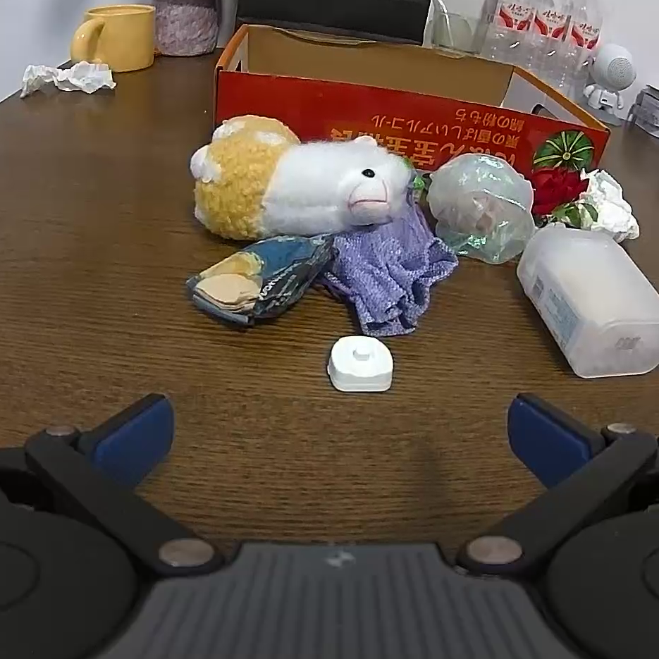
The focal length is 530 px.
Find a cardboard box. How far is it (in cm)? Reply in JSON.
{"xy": [433, 107], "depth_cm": 38.1}
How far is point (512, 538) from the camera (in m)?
0.063
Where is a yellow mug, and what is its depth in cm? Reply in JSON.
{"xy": [115, 34], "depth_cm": 55.0}
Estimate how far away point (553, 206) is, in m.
0.345
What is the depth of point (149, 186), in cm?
34.8
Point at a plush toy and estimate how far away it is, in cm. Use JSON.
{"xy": [264, 183], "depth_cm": 27.1}
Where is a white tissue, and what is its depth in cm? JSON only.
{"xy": [84, 75], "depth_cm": 51.9}
